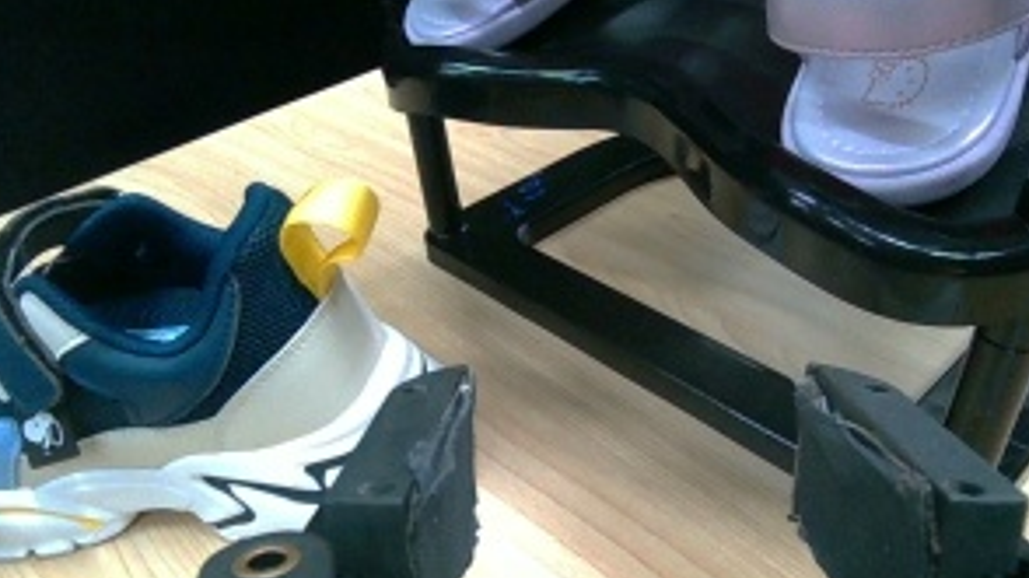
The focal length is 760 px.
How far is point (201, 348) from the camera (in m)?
0.213
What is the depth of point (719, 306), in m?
0.326
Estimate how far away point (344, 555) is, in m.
0.074
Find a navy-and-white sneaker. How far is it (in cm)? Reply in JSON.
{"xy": [162, 376], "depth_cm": 21.1}
